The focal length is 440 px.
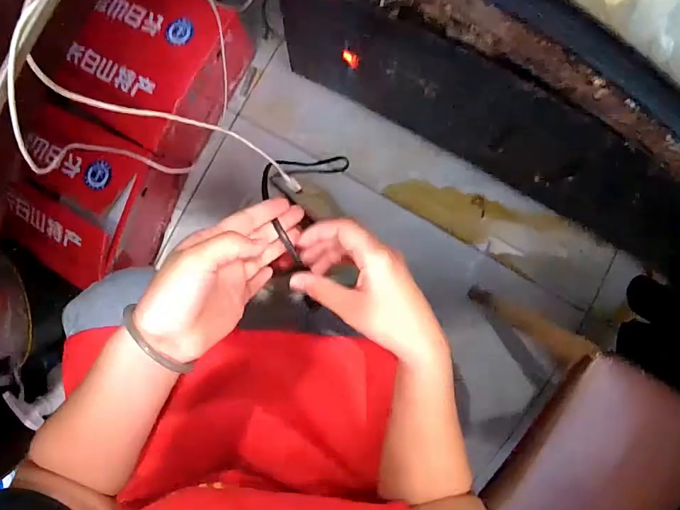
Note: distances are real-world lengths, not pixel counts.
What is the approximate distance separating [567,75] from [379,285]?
0.264 metres

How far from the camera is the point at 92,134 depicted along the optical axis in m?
0.530

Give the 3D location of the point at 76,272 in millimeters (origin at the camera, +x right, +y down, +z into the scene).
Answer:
(-380, 42, 553)

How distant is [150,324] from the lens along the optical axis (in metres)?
0.255

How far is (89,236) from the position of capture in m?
0.543

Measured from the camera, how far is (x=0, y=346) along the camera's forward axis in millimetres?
481

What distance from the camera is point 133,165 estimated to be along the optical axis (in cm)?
53.8

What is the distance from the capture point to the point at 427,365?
0.331m

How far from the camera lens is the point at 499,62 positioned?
0.391 m

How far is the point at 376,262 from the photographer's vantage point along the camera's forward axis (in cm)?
32.8

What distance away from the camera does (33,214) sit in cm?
52.9

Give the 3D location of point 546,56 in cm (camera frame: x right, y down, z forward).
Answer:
(19.8, -17.2, 33.9)

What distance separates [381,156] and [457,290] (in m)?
0.300

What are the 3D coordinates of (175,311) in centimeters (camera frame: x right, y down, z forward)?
(-10.2, 3.9, 26.0)
